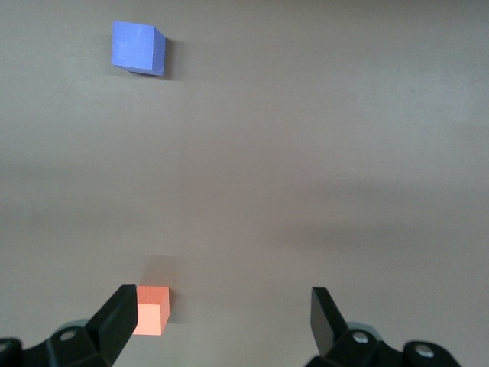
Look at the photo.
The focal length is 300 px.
Is the orange block seen at (153, 298) still farther away than 60 cm along the line the tool tip is pointing?
no
Is the blue block seen at (138, 43) still farther away than 10 cm along the line the tool tip is pointing?
yes
Is the blue block seen at (138, 43) left or right of the gripper, and by how much? Use centimeters. Number only. Positive means right.
-14.3
Which side of the fingers is the orange block seen at (153, 298) on, and how far over? Use centimeters. Number only. Use signs: + is right.
-15.6
State the up/down offset of the orange block seen at (153, 298) from the gripper's pointing line in the gripper's own frame. Use centimeters. Number only. Count down as positive.
+19.2
